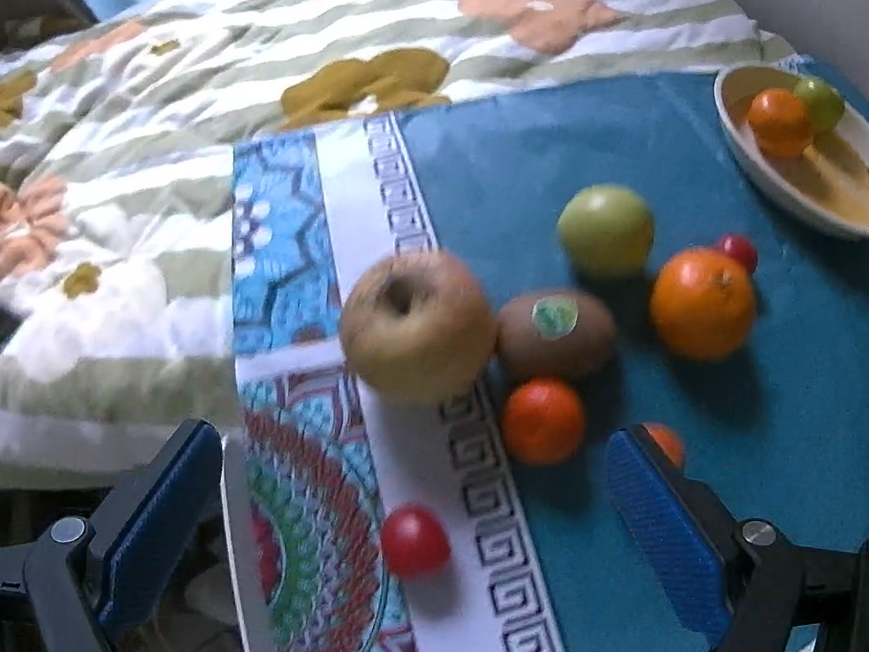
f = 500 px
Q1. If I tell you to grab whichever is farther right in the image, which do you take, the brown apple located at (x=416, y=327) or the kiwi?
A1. the kiwi

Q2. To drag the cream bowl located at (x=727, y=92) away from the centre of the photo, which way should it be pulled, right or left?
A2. right

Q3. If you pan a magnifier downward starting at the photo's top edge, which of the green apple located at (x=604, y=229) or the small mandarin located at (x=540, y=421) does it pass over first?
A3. the green apple

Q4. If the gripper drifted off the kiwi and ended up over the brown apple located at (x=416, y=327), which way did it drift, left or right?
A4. left

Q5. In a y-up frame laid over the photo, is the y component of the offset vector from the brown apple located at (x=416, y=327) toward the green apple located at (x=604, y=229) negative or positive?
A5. positive

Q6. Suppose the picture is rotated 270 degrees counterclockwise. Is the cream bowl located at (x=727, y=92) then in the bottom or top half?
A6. bottom

